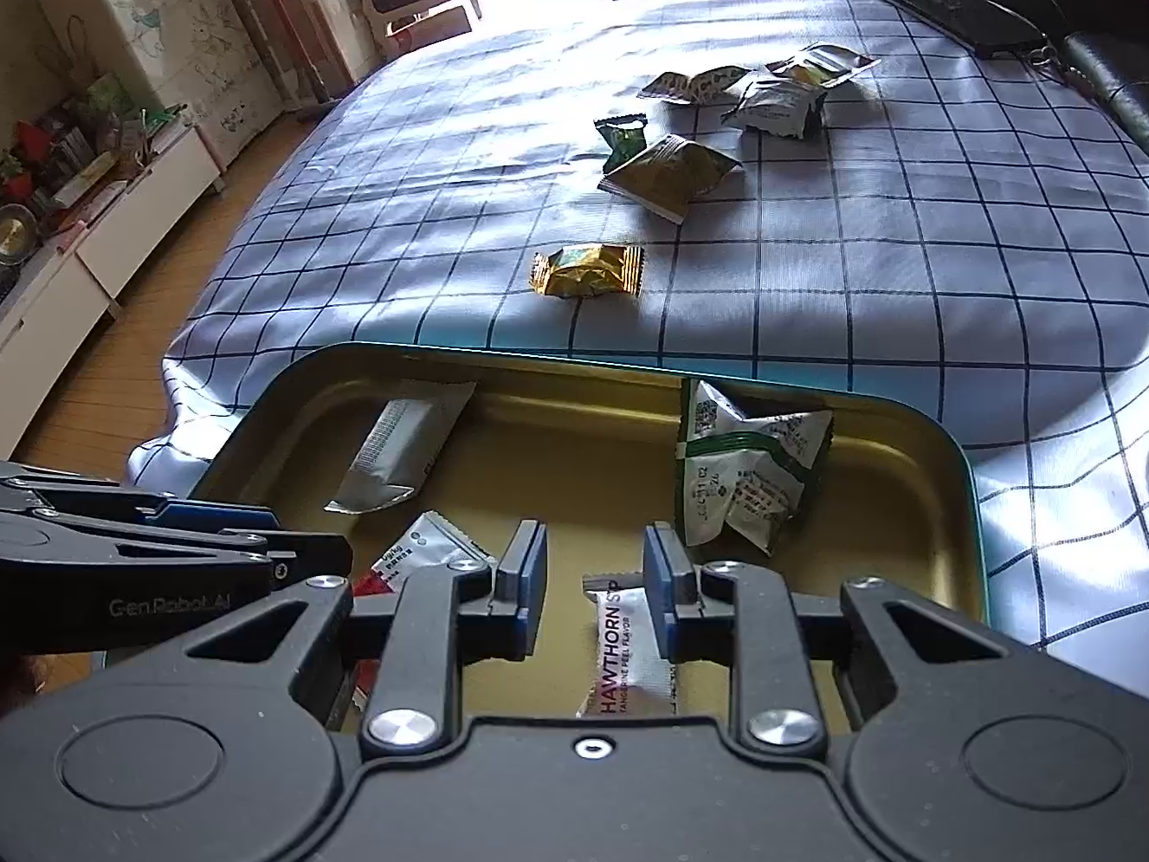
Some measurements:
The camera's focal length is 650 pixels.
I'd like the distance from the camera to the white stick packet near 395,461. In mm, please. 261 mm
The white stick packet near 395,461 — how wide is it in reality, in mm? 31 mm
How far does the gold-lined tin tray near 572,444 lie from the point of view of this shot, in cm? 27.6 cm
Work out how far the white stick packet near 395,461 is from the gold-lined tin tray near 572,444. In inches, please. 3.0 in
